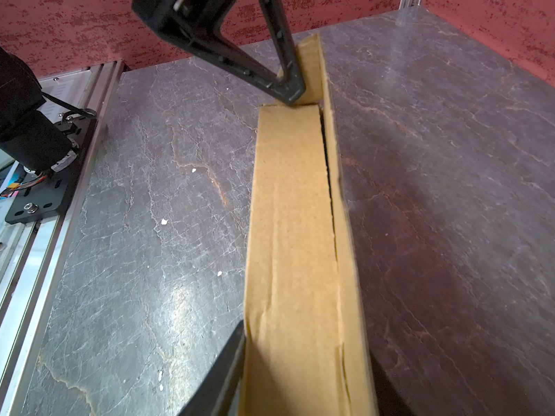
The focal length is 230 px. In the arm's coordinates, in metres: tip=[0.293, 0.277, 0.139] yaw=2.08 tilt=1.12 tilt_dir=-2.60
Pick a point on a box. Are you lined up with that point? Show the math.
Box: at (294, 234)
Spot straight below the gripper: (289, 335)
Gap right in the image ≈ 0.003 m
Gap up in the image ≈ 0.035 m
Image right, in the arm's axes = (cos(yaw), sin(yaw)) = (cos(2.08), sin(2.08)) = (-0.487, 0.873)
Image up, in the arm's axes = (-sin(yaw), cos(yaw)) = (-0.873, -0.487)
Move = gap right × image right + gap up × image up = 0.003 × (-0.487, 0.873) + 0.035 × (-0.873, -0.487) = (-0.032, -0.014) m
Goal = tip + move = (0.293, 0.277) + (-0.032, -0.014) = (0.261, 0.263) m
Distance to move = √((-0.032)² + (-0.014)²) = 0.035 m
Lined up (within 0.02 m)? 0.035 ≥ 0.02, so no
